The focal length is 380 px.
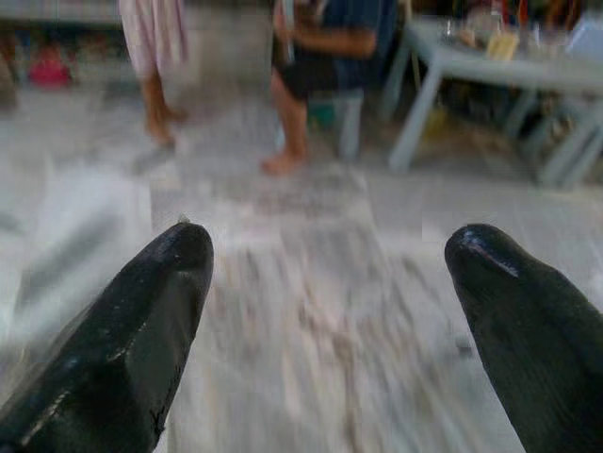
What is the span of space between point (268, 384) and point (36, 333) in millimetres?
541

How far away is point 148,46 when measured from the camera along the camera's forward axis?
1268 mm

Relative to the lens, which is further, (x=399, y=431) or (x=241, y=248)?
(x=241, y=248)

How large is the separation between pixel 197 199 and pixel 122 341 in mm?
1255

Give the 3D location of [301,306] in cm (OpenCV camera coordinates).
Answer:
(0.0, 22.7, 102.2)

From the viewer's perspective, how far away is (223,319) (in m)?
0.960

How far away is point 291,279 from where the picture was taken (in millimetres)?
1083

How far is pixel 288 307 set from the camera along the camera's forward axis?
3.325ft

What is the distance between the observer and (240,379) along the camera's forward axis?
861mm

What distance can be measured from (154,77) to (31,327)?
0.918 meters

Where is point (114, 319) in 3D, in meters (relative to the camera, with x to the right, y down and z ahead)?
(-0.030, 0.016, 0.061)

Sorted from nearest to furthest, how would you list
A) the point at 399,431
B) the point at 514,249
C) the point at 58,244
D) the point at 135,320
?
the point at 135,320 < the point at 514,249 < the point at 399,431 < the point at 58,244

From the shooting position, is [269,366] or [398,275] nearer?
[269,366]

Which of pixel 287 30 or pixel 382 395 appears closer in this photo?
pixel 382 395

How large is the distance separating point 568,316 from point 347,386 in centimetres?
90.3

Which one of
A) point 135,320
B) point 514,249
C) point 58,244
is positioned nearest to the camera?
point 135,320

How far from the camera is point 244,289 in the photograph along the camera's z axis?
1.035 metres

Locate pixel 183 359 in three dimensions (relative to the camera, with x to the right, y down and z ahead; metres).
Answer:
(-0.026, 0.030, 0.084)

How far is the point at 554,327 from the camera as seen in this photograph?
0.065 meters

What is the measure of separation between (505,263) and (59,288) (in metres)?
1.104

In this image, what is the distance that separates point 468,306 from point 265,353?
2.885 feet

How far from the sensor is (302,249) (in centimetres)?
117.1

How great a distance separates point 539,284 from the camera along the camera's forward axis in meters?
0.072
